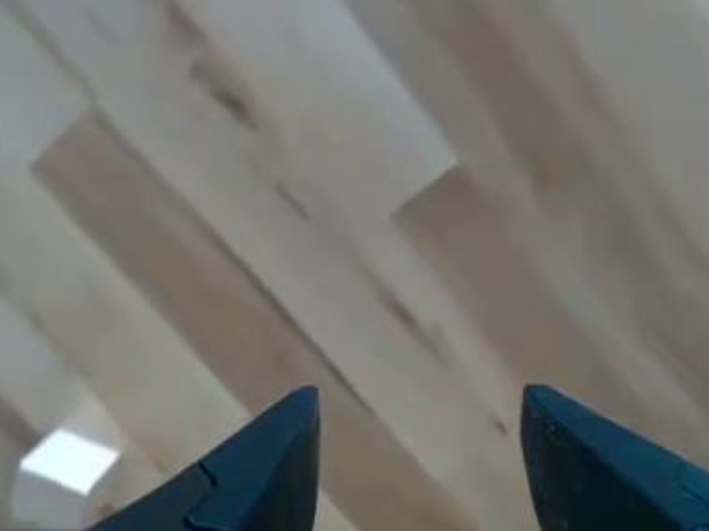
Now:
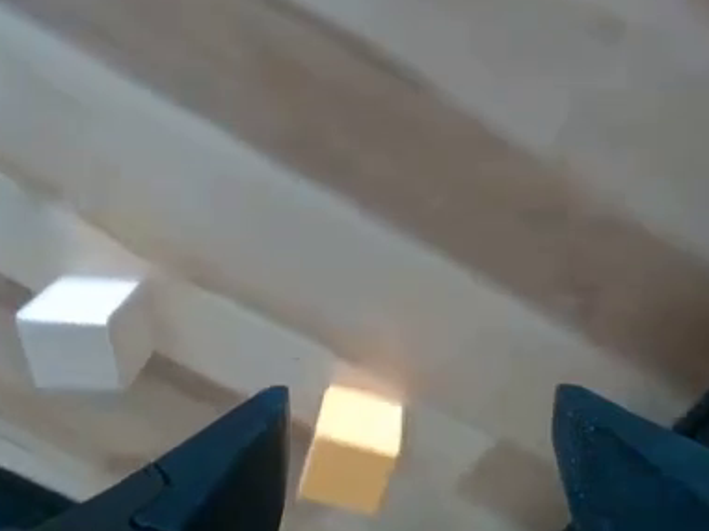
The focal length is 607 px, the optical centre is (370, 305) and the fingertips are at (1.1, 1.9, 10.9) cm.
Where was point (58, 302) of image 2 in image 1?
[54, 457]
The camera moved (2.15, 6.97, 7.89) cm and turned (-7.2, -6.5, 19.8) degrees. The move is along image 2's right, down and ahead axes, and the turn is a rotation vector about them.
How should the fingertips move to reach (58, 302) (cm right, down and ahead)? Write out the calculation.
Match in image 1: (54, 457)
Lens distortion: small
Without the rotation = (54, 457) rotated by (7.2, 6.5, -19.8) degrees = (195, 453)
Parallax in y = 453 - 302 = 151 px
Pixels from centre = 453 - 305 = 148 px
Depth = (focal length * move down - pixels from centre * move ahead) / parallax = (607 * 6.97 - 148 * 7.89) / 151 = (4230.79 - 1167.72) / 151 = 3063.07 / 151 = 20.3 cm
Right of the camera = (x - centre x) * depth / focal length = (58 - 370) * 20.3 / 607 = -10.4 cm
Down from the camera = (y - centre y) * depth / focal length = (302 - 305) * 20.3 / 607 = -0.1 cm
Offset = (right, down, depth) - fingertips = (-10.4, -0.1, 20.3) - (1.1, 1.9, 10.9) = (-11.5, -2.0, 9.4) cm
Would closing now pinch that exact spot? no
